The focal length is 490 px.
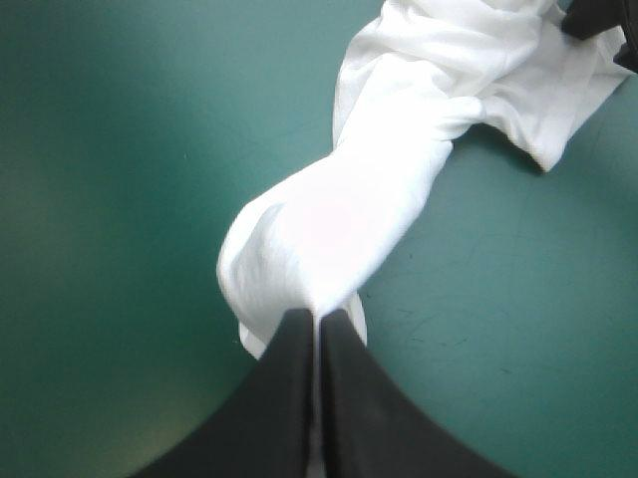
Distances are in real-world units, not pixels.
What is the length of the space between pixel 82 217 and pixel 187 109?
0.361 ft

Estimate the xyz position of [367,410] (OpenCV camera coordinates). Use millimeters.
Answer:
(8, 30, 75)

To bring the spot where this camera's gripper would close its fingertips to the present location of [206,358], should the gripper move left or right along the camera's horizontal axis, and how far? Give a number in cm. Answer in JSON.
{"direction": "left", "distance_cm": 7.5}

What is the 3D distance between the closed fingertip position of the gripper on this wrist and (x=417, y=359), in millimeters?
223

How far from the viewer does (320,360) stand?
104 mm

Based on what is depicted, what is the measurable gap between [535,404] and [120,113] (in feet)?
1.155

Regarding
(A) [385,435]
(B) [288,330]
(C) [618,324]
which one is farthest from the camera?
(C) [618,324]

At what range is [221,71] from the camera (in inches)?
14.76

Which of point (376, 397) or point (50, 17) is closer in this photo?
point (376, 397)

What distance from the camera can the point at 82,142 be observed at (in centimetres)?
37.1

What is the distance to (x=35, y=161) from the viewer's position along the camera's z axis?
0.370 m

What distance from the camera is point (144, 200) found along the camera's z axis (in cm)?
35.9

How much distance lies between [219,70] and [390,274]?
0.199 m

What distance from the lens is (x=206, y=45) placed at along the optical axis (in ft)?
1.247

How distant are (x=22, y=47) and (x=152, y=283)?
0.219 m

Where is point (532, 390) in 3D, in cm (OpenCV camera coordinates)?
(13.8, 11.2, 31.6)

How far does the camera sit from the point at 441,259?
1.100 feet

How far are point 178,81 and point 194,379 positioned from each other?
218 mm

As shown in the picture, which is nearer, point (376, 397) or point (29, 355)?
point (376, 397)

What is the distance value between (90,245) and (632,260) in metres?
0.370

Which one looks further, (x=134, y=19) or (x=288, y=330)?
(x=134, y=19)

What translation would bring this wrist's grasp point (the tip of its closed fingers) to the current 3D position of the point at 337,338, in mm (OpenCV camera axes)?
(3, -7, -21)

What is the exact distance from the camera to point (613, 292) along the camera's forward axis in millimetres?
325

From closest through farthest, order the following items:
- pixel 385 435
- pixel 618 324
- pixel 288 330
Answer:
pixel 385 435 < pixel 288 330 < pixel 618 324

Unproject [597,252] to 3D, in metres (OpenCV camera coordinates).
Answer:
(0.187, 0.025, 0.330)

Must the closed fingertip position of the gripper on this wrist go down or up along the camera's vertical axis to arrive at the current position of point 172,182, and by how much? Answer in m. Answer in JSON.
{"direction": "up", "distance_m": 0.055}

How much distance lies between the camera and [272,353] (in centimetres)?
9.4
